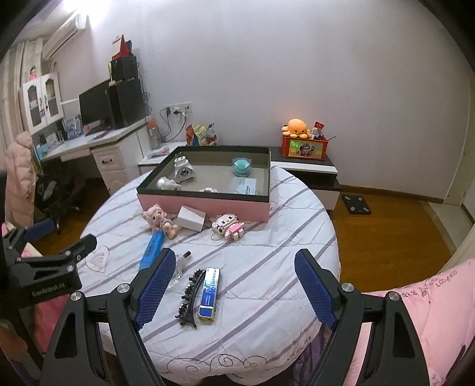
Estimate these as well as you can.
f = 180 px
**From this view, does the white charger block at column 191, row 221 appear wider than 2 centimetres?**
yep

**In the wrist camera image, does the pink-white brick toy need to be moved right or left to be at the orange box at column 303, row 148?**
right

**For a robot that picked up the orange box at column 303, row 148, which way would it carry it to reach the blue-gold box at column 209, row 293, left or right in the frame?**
left

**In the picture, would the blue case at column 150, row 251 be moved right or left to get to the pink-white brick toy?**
right

